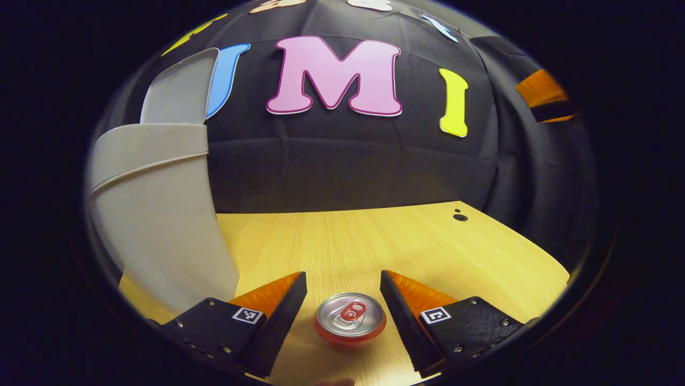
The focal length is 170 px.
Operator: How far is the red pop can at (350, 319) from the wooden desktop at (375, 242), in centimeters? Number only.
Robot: 31.1
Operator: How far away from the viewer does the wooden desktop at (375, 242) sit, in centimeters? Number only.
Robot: 40.5
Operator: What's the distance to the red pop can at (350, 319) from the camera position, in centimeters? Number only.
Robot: 10.3
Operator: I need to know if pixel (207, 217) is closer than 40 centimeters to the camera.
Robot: Yes
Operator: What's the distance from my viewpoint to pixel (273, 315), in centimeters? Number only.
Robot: 7.2
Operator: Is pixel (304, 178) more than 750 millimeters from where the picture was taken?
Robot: No
